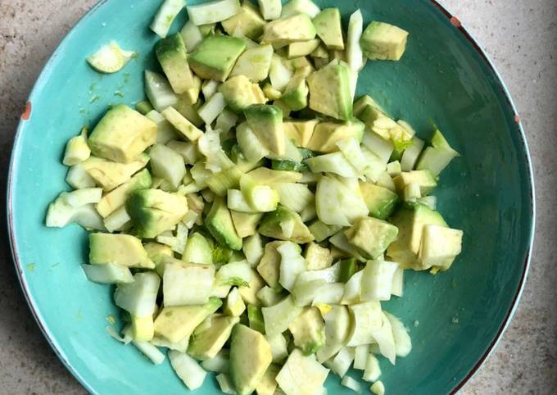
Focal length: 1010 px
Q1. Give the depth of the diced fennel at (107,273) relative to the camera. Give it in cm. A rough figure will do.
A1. about 43 centimetres

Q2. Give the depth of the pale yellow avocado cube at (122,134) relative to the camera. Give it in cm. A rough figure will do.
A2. about 42 centimetres

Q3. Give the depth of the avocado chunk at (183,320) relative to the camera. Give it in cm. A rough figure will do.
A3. about 43 centimetres

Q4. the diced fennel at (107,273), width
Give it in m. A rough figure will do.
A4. about 0.01 metres

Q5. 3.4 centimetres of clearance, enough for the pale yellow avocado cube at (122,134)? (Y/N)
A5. Y

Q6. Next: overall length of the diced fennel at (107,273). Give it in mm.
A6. about 21 millimetres

